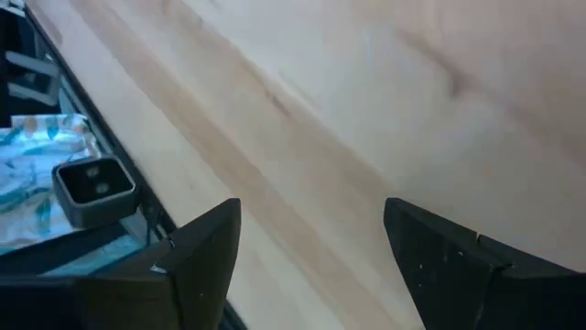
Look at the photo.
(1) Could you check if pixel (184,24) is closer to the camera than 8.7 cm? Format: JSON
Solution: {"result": false}
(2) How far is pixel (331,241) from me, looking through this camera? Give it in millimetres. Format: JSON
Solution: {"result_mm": 144}
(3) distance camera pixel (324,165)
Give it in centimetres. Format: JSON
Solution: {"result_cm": 13.7}
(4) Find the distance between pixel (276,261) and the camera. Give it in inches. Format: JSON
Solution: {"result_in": 6.7}
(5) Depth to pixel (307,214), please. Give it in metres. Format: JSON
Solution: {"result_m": 0.150}
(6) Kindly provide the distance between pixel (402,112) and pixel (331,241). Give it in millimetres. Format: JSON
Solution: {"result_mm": 69}
